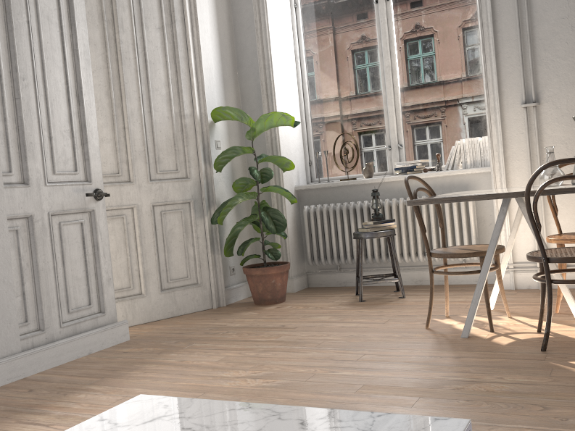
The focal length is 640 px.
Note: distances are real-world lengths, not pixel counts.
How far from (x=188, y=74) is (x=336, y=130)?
151cm

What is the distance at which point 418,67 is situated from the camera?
5.56 metres

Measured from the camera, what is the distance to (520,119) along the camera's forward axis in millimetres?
4715

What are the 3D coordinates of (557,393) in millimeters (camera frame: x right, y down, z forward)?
(1053, 697, 2496)

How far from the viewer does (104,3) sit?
15.7 ft

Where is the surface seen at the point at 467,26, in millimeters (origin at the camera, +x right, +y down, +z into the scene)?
(1504, -1583, 5341)

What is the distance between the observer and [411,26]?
18.2ft

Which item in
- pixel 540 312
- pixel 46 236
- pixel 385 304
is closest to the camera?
pixel 540 312

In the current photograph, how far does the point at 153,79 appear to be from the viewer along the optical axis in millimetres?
5011

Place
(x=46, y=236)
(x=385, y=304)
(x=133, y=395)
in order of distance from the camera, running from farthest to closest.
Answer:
(x=385, y=304) → (x=46, y=236) → (x=133, y=395)

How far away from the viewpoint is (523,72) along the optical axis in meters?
4.65

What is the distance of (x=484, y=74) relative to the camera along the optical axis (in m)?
4.80

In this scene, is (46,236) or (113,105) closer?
(46,236)

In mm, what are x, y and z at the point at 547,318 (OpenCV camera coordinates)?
(1263, 499, 3099)

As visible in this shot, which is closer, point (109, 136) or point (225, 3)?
point (109, 136)

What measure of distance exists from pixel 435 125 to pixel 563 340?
2673 millimetres

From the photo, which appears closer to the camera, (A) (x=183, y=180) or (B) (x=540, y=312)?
(B) (x=540, y=312)

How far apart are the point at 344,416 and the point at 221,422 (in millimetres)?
267

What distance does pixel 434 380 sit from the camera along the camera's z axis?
281 centimetres

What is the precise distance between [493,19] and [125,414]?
422 centimetres

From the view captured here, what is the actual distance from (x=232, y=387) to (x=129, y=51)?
2.91 meters

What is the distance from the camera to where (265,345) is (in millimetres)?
3775

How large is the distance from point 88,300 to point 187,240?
118cm
